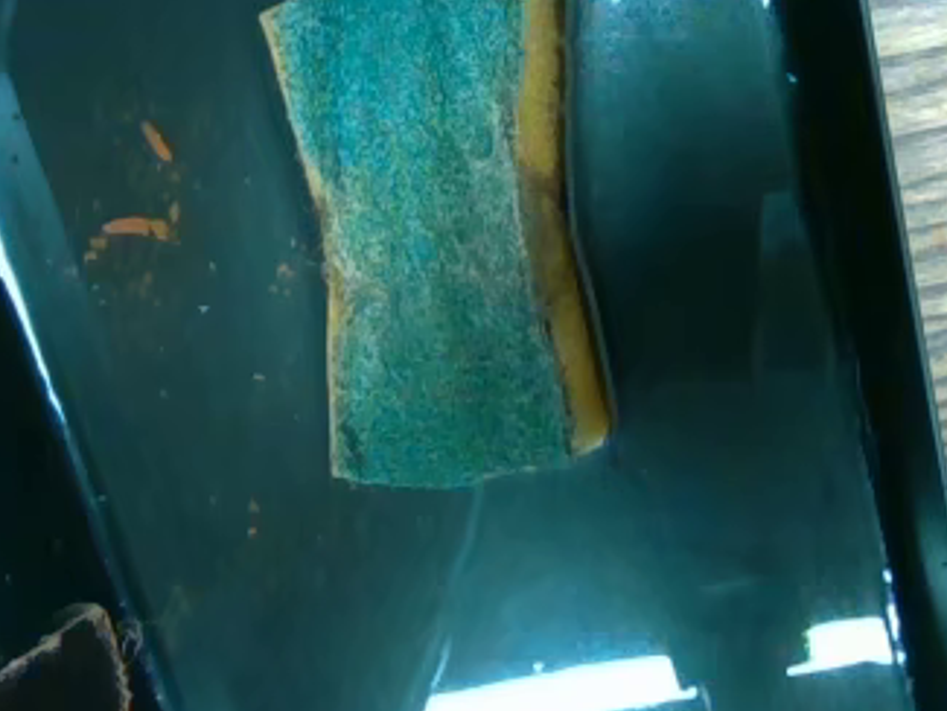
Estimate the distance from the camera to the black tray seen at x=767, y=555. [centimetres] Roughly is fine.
21 cm
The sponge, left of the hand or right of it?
Left
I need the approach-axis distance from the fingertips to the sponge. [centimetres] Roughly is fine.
9 cm
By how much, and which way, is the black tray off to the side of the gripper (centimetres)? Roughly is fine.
Right: 4 cm
